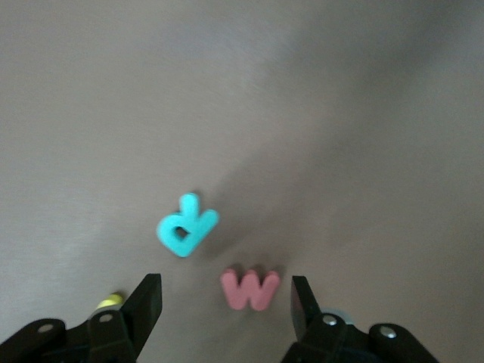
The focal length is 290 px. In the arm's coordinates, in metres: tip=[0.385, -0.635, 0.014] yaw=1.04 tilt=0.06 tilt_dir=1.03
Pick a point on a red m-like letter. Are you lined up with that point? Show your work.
Red m-like letter: at (250, 288)
Going straight down, the gripper lands at: (226, 281)
Error right in the picture ≈ 0.016 m
Error up in the picture ≈ -0.005 m
Picture right, in the arm's axes = (cos(yaw), sin(yaw)) = (cos(1.04), sin(1.04)) = (0.506, 0.862)
Picture up, in the arm's axes = (-sin(yaw), cos(yaw)) = (-0.862, 0.506)
Move = error right · picture right + error up · picture up = 0.016 · (0.506, 0.862) + (-0.005) · (-0.862, 0.506) = (0.012, 0.011) m
New position = tip + move = (0.385, -0.635) + (0.012, 0.011) = (0.397, -0.624) m
Distance to move = √(0.012² + 0.011²) = 0.016 m
Lined up (within 0.02 m)? 0.016 < 0.02, so yes
